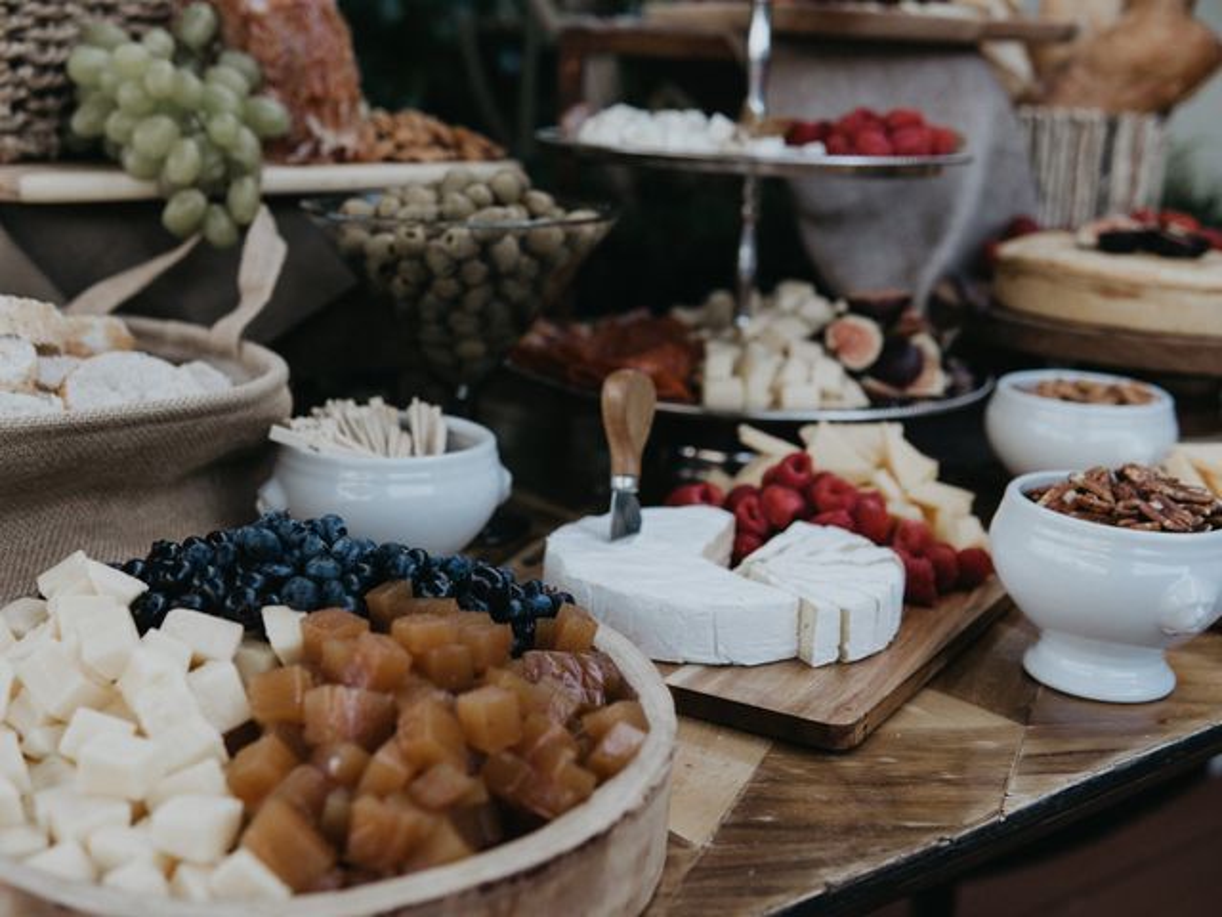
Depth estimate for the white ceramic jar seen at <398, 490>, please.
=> Roughly 1.112 m from the viewpoint.
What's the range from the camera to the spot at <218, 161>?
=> Depth: 1.270 m.
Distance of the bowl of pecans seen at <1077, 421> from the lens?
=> Roughly 1.288 m from the viewpoint.
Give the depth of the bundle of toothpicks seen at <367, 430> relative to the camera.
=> 1.156 m.
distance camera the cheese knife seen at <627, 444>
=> Around 1.136 m.
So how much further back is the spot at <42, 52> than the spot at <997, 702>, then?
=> That's about 0.182 m.
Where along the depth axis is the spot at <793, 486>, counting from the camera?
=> 1.220 m or so.
